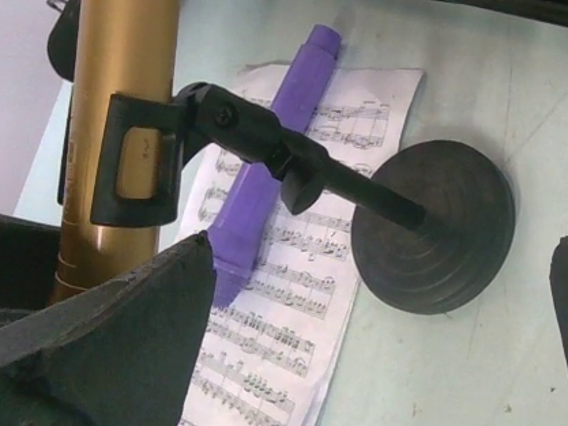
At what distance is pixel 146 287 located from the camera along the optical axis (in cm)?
11.3

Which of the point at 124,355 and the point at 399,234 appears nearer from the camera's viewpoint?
the point at 124,355

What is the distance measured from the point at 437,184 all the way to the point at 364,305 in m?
0.096

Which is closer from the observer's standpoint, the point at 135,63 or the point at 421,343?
the point at 135,63

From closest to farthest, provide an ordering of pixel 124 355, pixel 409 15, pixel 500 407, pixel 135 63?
pixel 124 355, pixel 135 63, pixel 500 407, pixel 409 15

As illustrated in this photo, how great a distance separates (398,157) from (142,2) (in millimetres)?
218

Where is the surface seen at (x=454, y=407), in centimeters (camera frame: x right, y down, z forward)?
(9.7, 11.1, 32.8)

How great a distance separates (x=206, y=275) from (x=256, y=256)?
12.85 inches

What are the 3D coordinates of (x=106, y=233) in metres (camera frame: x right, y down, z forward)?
(-0.062, 0.007, 0.227)

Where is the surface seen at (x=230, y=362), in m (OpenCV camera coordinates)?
(-0.037, 0.112, 0.463)

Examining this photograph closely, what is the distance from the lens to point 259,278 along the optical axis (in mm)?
468

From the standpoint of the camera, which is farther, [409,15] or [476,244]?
[409,15]

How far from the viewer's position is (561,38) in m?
0.338

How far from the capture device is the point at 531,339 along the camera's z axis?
30.5cm

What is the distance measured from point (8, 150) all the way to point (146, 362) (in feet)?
2.815

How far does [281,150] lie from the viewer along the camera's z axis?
262mm

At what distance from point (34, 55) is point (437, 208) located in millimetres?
741

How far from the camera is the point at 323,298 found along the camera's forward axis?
416mm

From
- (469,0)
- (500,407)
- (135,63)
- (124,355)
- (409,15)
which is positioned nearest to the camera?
(124,355)

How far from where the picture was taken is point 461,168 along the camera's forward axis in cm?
35.1

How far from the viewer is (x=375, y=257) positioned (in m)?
0.374

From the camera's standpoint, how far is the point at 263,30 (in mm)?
562

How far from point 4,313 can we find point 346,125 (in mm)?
301
